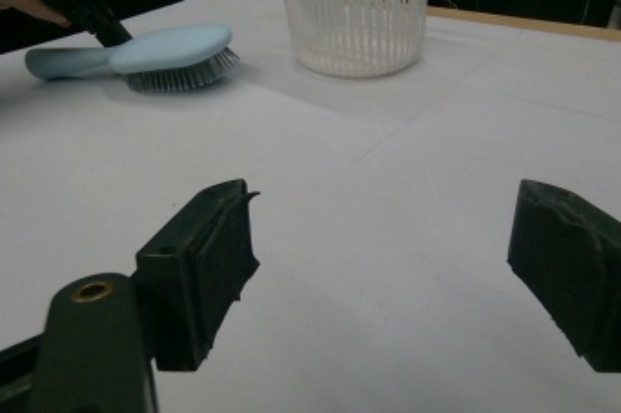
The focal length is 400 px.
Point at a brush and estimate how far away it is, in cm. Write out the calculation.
Location: (168, 48)
Edge pixels: (128, 40), (135, 90)
Size in the image = sqrt((135 - 128)^2 + (90 - 40)^2) = 50 px
Real size ≈ 4.6 cm
Depth = focal length * real size / size in the image = 400 * 4.6 / 50 = 36.8 cm
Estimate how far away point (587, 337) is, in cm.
7.9
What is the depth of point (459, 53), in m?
0.370
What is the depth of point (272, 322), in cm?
16.5
